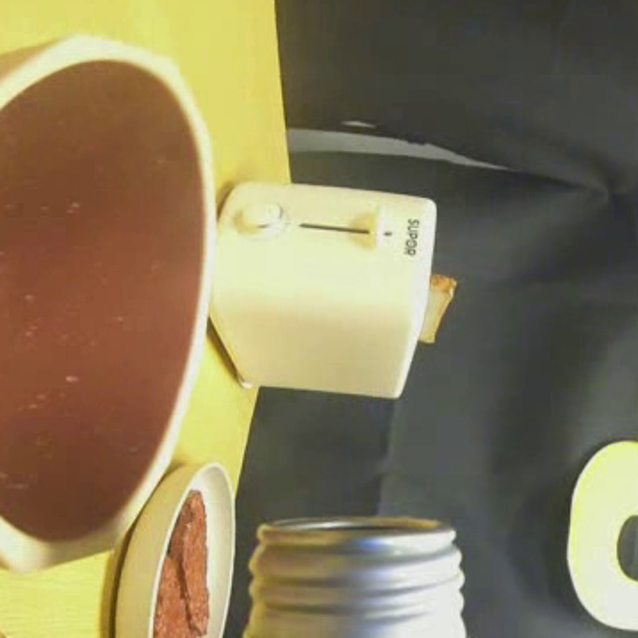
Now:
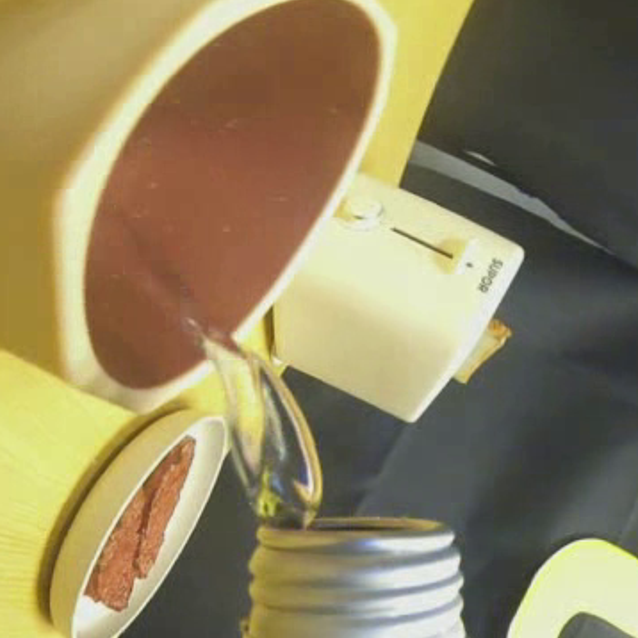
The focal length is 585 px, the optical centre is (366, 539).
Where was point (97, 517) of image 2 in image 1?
[137, 600]
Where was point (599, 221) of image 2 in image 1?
[494, 146]
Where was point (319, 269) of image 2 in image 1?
[250, 287]
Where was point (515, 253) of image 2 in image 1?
[427, 208]
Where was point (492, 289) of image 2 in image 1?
[419, 249]
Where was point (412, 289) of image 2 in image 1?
[344, 275]
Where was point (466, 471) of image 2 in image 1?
[469, 422]
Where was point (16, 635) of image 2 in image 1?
out of view
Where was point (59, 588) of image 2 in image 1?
out of view
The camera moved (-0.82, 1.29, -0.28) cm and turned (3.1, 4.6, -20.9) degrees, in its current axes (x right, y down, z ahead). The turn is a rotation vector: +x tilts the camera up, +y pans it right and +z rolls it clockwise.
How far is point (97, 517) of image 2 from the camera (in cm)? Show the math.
Match in image 1: (137, 600)
Lens distortion: too large to triangulate
Depth by eye ≈ 27.5 cm
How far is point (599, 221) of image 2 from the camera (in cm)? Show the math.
Match in image 1: (494, 146)
Lens distortion: too large to triangulate
Depth by eye ≈ 79.4 cm
